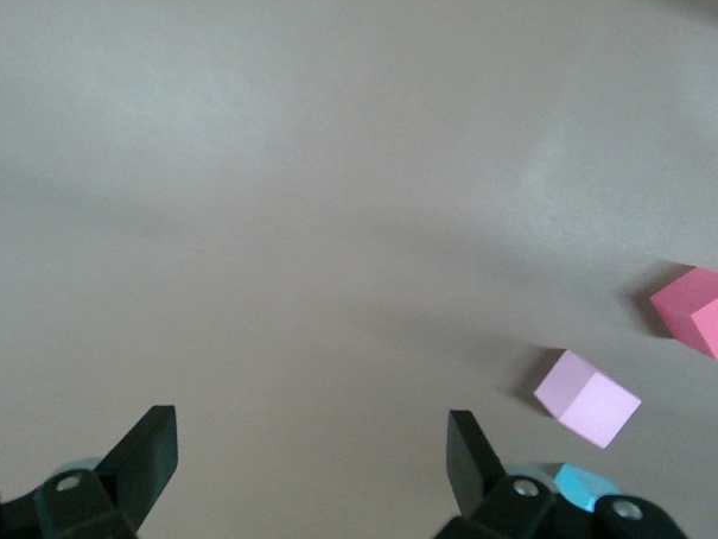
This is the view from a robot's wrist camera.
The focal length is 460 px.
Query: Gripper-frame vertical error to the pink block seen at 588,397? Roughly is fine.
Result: Go 10 centimetres down.
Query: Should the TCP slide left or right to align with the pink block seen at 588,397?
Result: Should be right.
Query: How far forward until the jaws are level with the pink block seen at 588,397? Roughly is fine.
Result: 28 centimetres from the fingertips.
